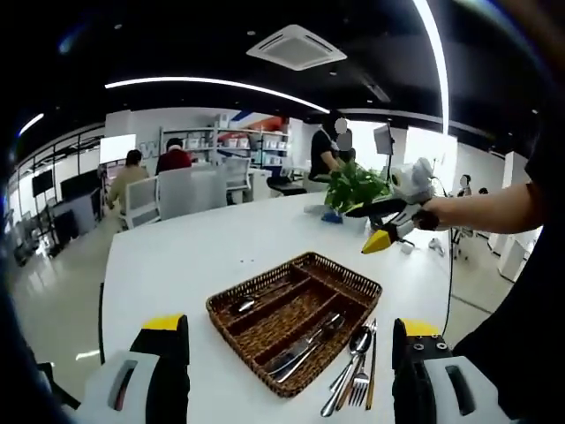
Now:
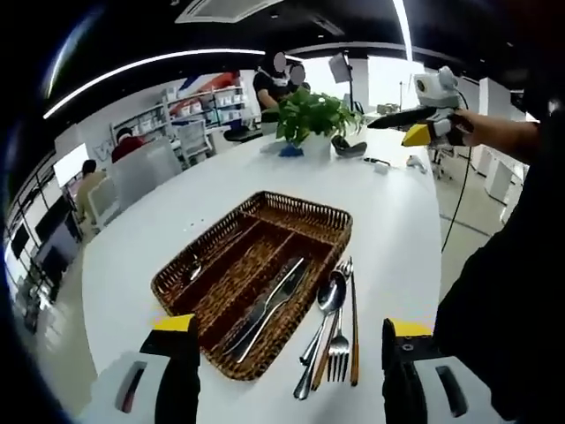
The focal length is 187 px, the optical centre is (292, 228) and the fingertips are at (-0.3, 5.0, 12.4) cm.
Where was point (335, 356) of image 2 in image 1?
[357, 387]
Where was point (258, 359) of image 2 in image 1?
[296, 382]
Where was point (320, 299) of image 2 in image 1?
[351, 344]
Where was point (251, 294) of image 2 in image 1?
[298, 333]
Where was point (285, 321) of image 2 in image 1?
[322, 357]
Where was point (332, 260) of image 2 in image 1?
[364, 318]
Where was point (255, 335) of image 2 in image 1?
[297, 364]
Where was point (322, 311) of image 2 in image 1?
[350, 354]
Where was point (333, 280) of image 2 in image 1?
[363, 331]
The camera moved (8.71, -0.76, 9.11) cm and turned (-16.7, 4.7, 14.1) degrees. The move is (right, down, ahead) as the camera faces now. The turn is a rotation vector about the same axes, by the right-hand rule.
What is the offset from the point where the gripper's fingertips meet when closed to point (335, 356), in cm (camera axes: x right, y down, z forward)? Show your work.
In image 1: (357, 387)
Lens distortion: too large to triangulate
Depth ≈ 20.6 cm
Right of the camera ≈ 5.9 cm
Down from the camera ≈ 17.4 cm
Offset = (right, down, depth) - fingertips = (5.9, 17.4, 20.6) - (-0.3, 5.0, 12.4) = (6.2, 12.4, 8.2) cm
Would the fingertips close on that exact spot? no
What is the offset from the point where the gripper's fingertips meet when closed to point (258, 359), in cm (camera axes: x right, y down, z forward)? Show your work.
In image 1: (296, 382)
Lens distortion: too large to triangulate
Depth ≈ 17.4 cm
Right of the camera ≈ -4.0 cm
Down from the camera ≈ 15.2 cm
Offset = (right, down, depth) - fingertips = (-4.0, 15.2, 17.4) - (-0.3, 5.0, 12.4) = (-3.7, 10.2, 5.0) cm
Would the fingertips close on that exact spot? no
